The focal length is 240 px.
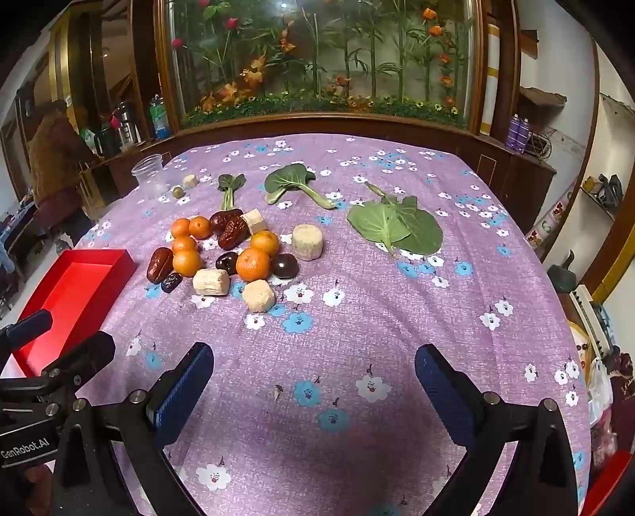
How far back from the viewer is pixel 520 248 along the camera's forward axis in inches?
10.77

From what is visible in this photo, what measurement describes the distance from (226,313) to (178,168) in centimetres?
54.8

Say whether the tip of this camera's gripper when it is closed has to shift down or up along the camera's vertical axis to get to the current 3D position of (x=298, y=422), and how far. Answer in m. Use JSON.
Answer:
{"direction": "down", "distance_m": 0.074}

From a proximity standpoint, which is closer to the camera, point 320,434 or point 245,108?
point 320,434

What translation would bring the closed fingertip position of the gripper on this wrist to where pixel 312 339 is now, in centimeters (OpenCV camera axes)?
(-0.3, 2.0, 7.8)

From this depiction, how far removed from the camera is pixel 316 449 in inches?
5.57

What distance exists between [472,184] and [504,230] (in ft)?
0.563

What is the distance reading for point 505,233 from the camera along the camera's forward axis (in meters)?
0.301

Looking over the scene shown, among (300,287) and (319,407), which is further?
(300,287)

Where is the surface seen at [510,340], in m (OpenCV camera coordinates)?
(0.202, 0.069, 0.184)

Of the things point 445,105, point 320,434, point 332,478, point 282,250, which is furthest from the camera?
point 445,105

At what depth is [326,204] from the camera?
1.134ft

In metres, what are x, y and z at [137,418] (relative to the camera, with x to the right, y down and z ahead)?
(-0.053, 0.043, 0.048)

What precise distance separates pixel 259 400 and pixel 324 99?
139.7cm

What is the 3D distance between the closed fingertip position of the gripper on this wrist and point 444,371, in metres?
0.071

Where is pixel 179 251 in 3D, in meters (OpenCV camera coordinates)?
(-0.158, -0.026, 0.255)

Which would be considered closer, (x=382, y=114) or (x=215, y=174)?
(x=215, y=174)

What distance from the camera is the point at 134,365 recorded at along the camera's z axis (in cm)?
17.9

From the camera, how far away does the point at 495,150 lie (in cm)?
93.8

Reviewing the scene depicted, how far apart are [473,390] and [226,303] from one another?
22.4 cm

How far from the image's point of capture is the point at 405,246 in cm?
28.6

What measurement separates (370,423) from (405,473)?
51 millimetres

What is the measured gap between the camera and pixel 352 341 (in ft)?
0.667

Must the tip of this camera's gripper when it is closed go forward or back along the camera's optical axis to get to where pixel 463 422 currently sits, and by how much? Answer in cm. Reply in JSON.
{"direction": "back", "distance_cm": 7.2}

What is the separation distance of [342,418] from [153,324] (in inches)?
8.11

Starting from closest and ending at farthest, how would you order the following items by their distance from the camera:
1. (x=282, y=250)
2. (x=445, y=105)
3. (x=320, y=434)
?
(x=320, y=434) → (x=282, y=250) → (x=445, y=105)

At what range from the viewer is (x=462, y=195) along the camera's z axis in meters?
0.394
